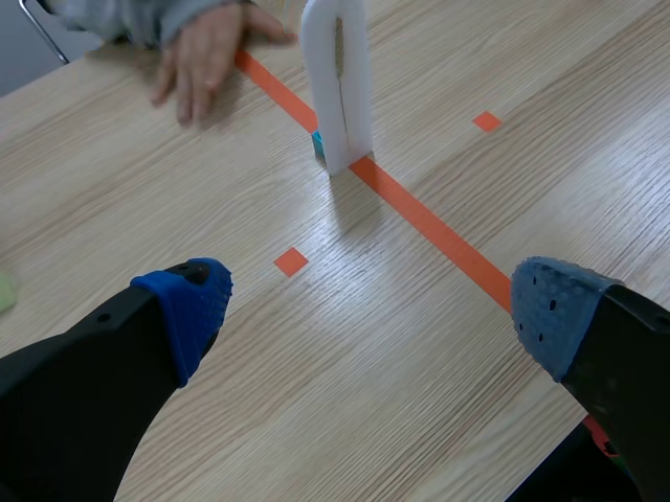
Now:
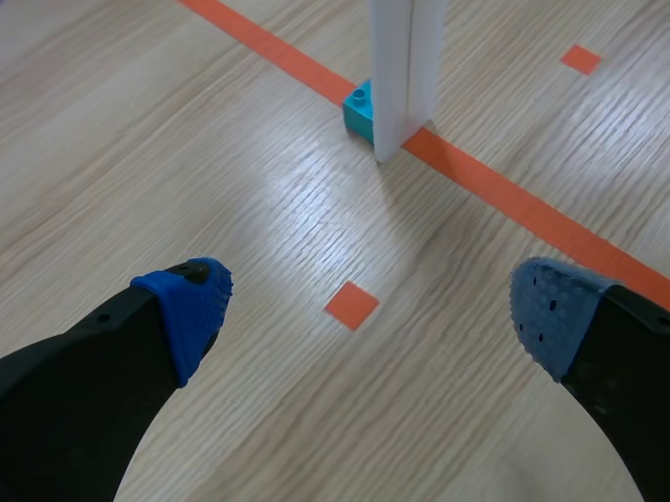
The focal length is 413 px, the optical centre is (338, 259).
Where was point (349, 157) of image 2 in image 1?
[312, 170]
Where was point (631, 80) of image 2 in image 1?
[518, 138]
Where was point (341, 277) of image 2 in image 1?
[288, 244]
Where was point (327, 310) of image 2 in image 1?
[274, 263]
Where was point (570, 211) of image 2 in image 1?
[449, 220]
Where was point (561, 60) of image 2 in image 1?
[473, 120]
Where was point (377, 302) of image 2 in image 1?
[307, 262]
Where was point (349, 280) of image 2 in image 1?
[293, 246]
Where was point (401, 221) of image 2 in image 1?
[336, 214]
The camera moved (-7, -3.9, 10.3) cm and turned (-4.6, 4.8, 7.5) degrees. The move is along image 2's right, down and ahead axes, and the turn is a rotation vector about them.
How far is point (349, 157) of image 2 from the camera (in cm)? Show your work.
Same point in image 1: (312, 170)
Lens distortion: small
Without the rotation = (312, 170) rotated by (4.6, -4.8, -7.5) degrees = (262, 140)
Shift in x = 262 - 349 = -87 px
Pixels from centre = 262 - 338 = -76 px
Depth = (focal length * move right - pixels from centre * move ahead) / shift = (413 * (-7) - (-76) * 10.3) / (-87) = (-2891 - (-782.8)) / (-87) = -2108.2 / (-87) = 24.2 cm
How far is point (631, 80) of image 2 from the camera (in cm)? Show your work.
Same point in image 1: (518, 138)
Lens distortion: small
Without the rotation = (518, 138) rotated by (4.6, -4.8, -7.5) degrees = (464, 85)
Shift in x = 464 - 631 = -167 px
Pixels from centre = 464 - 338 = 126 px
Depth = (focal length * move right - pixels from centre * move ahead) / shift = (413 * (-7) - 126 * 10.3) / (-167) = (-2891 - 1297.8) / (-167) = -4188.8 / (-167) = 25.1 cm
